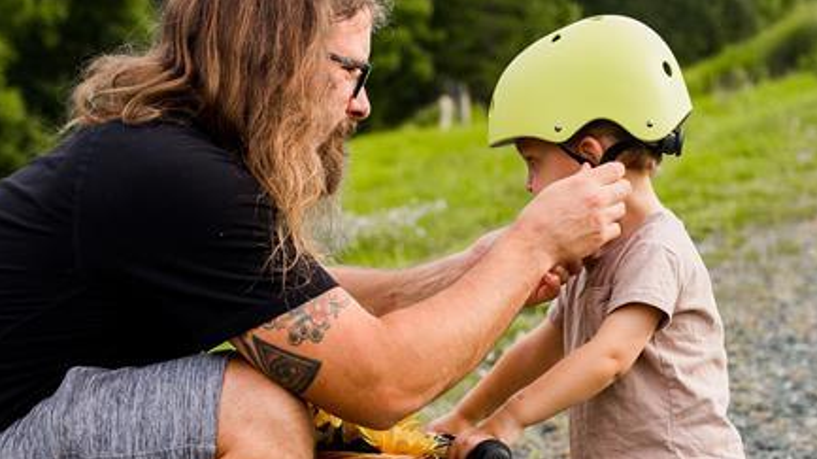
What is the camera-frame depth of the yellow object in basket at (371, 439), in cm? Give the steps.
Opposite edges: (316, 433), (445, 443)
Real span across the view ≈ 26.1 cm
Apparent span = √((445 - 316)² + (443 - 433)²) = 129 px
Focal length ≈ 1560 px
Depth = focal length · real span / apparent span = 1560 · 26.1 / 129 = 315.6 cm
